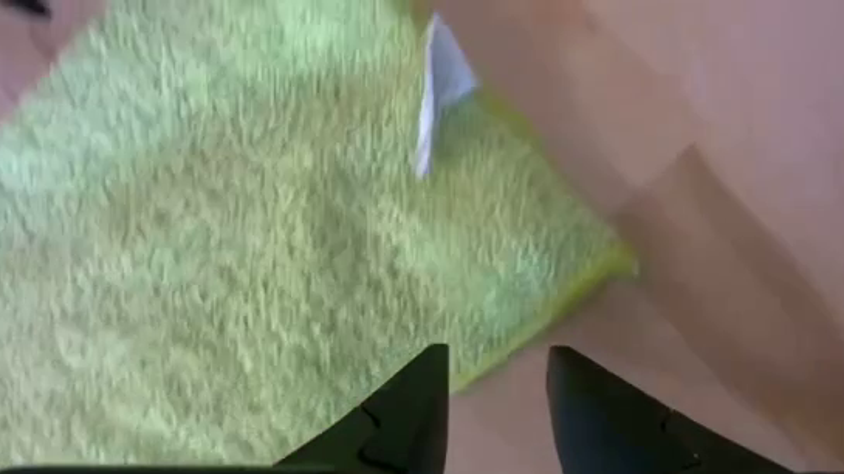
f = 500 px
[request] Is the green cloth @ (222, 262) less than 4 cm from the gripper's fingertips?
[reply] No.
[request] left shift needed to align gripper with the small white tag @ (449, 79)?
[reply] Yes.
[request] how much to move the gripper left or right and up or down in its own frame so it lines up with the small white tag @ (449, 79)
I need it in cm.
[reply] 1.3 cm left; 6.0 cm up.
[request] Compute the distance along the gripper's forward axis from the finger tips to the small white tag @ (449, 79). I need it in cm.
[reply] 3.8 cm.
